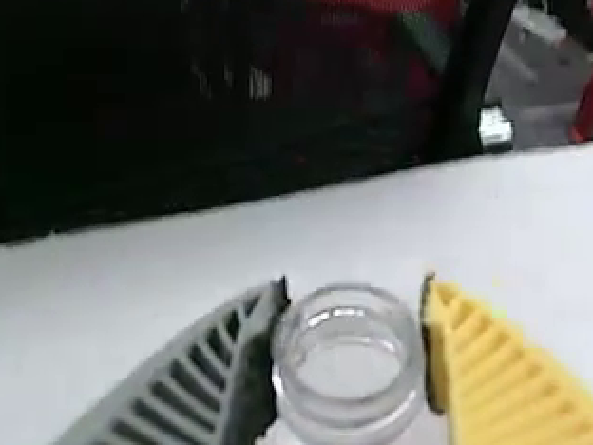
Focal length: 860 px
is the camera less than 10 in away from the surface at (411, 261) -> no
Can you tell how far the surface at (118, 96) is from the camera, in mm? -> 614
